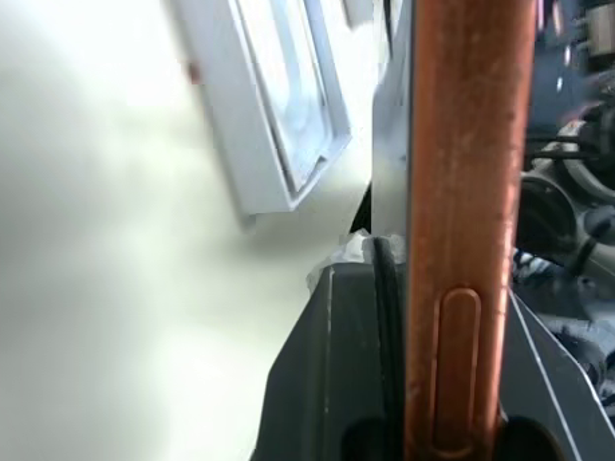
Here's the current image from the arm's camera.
Relative to the camera, the surface at [513, 389] sits at a depth of 0.064m.
The surface at [560, 386] has a depth from the camera of 0.065m.
The surface at [152, 219] is at a depth of 0.178m.
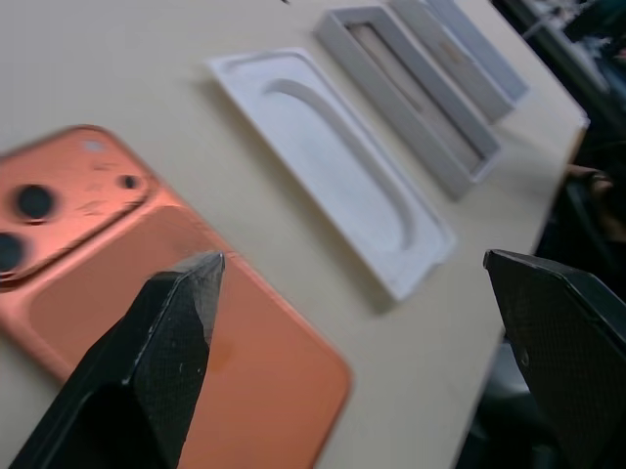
Relative to the camera, the surface at [612, 331] sits at a depth of 0.061m.
The surface at [111, 339] has a depth from the camera of 0.062m.
The surface at [130, 247] is at a depth of 0.145m.
